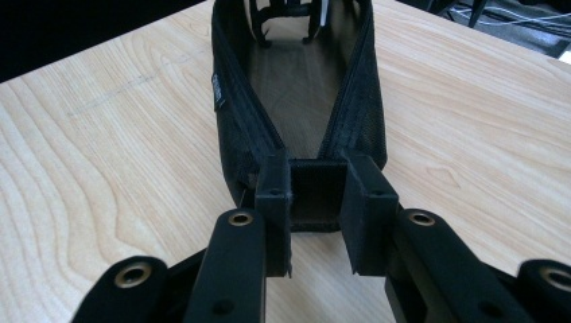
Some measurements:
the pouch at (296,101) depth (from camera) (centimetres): 22.6
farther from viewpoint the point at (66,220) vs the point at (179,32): point at (179,32)
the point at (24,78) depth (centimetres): 24.7
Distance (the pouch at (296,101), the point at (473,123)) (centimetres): 13.1
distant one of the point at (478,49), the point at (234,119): point at (478,49)
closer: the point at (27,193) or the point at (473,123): point at (27,193)
